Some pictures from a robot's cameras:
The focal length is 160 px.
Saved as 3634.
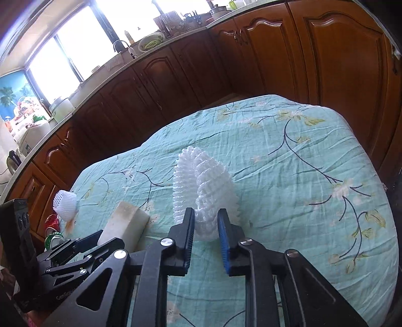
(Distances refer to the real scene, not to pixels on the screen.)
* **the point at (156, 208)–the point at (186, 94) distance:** 130.0 centimeters
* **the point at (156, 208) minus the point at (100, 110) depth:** -87.8 centimeters
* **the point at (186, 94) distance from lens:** 126.1 centimeters
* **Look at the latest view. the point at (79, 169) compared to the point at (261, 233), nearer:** the point at (261, 233)
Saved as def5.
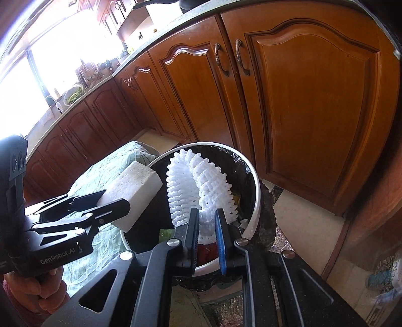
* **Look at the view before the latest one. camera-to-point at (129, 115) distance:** 121.3 centimeters
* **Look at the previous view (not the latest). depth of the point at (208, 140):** 24.8 centimeters
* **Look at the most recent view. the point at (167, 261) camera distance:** 6.2 centimeters
